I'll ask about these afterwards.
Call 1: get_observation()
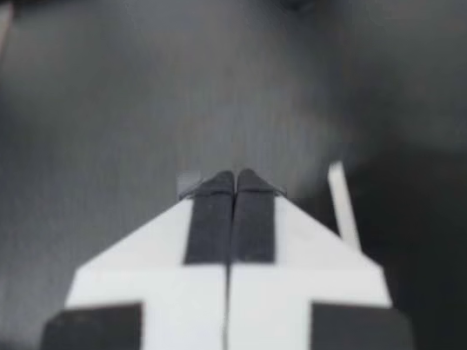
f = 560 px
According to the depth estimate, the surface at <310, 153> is 41.2 cm from the camera.
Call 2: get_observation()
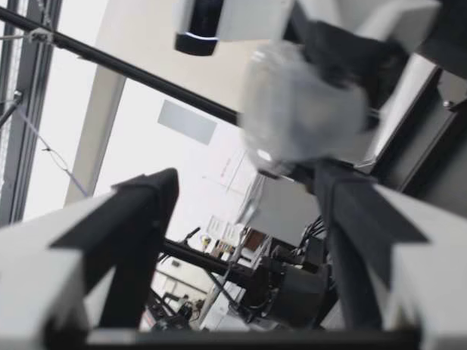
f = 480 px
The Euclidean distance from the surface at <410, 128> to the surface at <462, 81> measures 20.0 cm.
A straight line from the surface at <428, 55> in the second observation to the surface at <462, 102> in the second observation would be 7.1 cm long.
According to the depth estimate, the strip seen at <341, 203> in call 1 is 37.7 cm from the camera.
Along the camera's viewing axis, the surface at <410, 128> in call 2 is 82.0 cm out.
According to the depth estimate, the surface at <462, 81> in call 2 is 62.5 cm from the camera.
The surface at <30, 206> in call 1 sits 45.8 cm from the camera.
